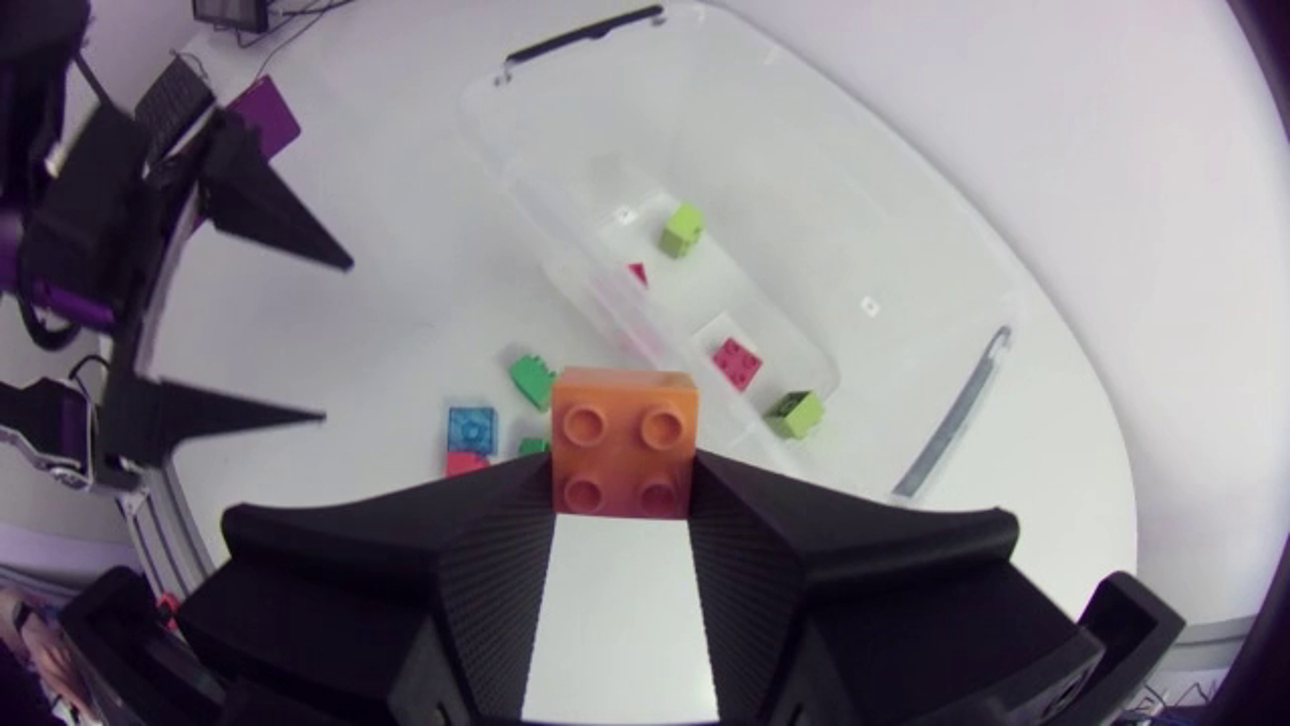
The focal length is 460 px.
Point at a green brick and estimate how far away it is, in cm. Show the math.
Location: (682, 228)
Endpoints: (667, 253), (696, 209)
Size in pixels = sqrt((696 - 667)^2 + (253 - 209)^2) = 53 px
Real size: about 4.2 cm
Distance = focal length * real size / size in pixels = 460 * 4.2 / 53 = 36.5 cm
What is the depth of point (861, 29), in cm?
41.0
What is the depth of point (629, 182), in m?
0.359
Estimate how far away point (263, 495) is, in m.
0.275
